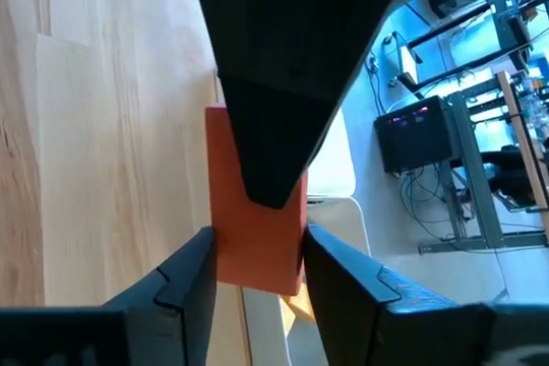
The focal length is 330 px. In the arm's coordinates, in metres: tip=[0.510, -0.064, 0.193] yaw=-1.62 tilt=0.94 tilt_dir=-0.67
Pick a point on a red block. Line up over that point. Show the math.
Red block: pixel (259, 232)
Where the gripper would land: (262, 240)
Gap right in the image ≈ -0.008 m
Gap up in the image ≈ 0.001 m
Image right, in the arm's axes = (cos(yaw), sin(yaw)) = (cos(-1.62), sin(-1.62)) = (-0.049, -0.999)
Image up, in the arm's axes = (-sin(yaw), cos(yaw)) = (0.999, -0.049)
Move = gap right · image right + gap up · image up = -0.008 · (-0.049, -0.999) + 0.001 · (0.999, -0.049) = (0.001, 0.008) m
Goal = tip + move = (0.510, -0.064) + (0.001, 0.008) = (0.511, -0.056) m
Distance to move = √(0.001² + 0.008²) = 0.008 m
Lined up to begin with (within 0.02 m)? 0.008 < 0.02, so yes
